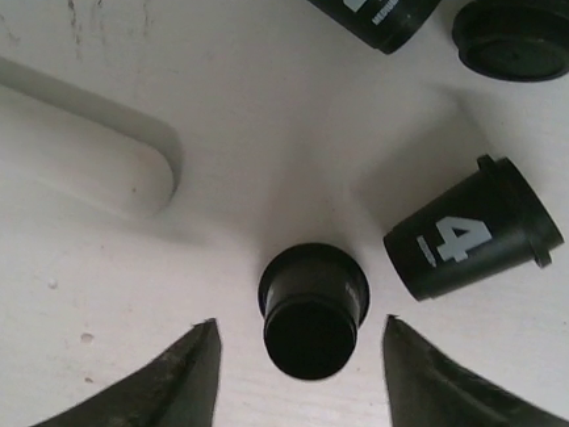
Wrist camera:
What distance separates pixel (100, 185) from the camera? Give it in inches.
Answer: around 6.3 in
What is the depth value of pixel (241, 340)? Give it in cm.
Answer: around 17.9 cm
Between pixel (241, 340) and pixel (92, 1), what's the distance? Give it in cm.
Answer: around 12.2 cm
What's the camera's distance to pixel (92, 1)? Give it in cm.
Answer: around 16.7 cm
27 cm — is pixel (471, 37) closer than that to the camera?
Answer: yes
